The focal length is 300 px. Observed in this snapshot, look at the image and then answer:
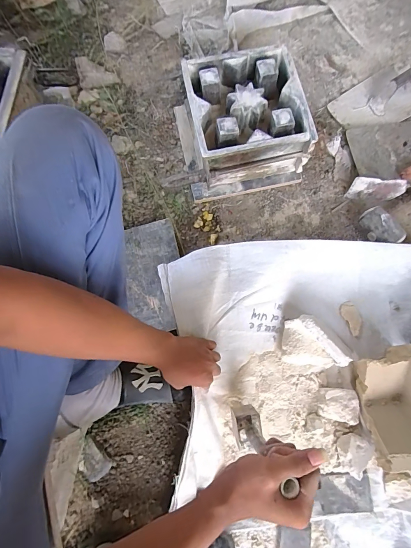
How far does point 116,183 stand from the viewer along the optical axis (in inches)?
15.85

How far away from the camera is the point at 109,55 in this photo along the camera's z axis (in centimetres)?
78.4

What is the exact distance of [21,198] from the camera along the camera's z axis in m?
0.351

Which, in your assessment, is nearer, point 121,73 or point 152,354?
point 152,354

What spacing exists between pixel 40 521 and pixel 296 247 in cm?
59.7

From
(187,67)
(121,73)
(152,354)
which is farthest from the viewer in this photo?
(121,73)

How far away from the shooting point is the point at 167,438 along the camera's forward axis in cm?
59.5

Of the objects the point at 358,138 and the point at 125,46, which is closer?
the point at 358,138

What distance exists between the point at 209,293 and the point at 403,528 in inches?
21.65

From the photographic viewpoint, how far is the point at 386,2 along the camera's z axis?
84.9 cm

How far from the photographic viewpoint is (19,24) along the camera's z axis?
0.769 metres

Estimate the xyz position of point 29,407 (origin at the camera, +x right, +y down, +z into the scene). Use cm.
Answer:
(-21.4, 16.3, 37.6)

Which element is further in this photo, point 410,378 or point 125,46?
point 125,46

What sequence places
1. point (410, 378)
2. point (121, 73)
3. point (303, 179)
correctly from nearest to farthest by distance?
point (410, 378)
point (303, 179)
point (121, 73)

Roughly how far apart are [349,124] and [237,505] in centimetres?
80.1

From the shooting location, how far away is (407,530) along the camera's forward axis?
538mm

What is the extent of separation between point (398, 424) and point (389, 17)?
103.9 cm

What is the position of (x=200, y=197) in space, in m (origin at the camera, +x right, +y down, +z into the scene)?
(-0.010, -0.173, 0.695)

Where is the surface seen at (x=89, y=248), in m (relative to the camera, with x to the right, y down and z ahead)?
(-0.151, -0.033, 0.402)

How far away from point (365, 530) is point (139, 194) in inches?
31.87

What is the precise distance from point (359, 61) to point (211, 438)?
3.219ft

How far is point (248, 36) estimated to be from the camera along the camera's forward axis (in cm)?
81.2

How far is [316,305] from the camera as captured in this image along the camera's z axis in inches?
25.72
